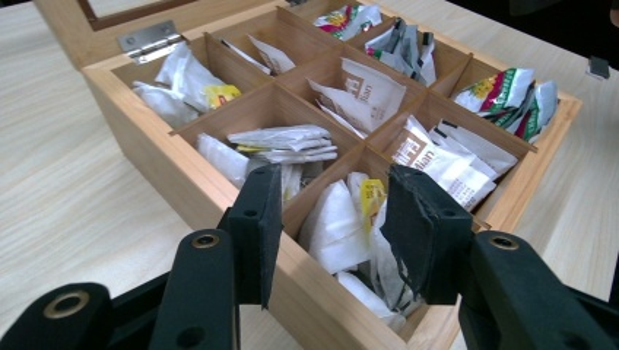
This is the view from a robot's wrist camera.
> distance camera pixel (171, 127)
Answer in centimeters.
Roughly 17.7 centimeters.
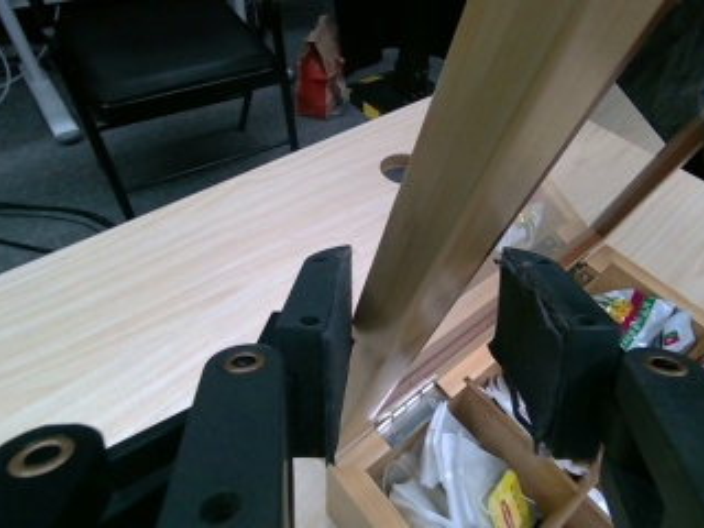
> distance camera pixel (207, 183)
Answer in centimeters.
Roughly 139.2 centimeters.
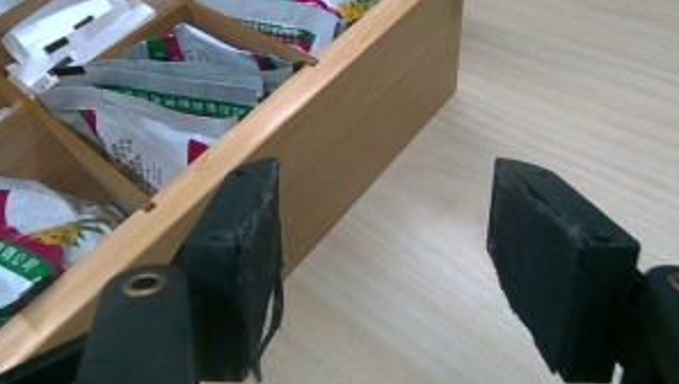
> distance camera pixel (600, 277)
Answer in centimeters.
Roughly 7.1 centimeters.
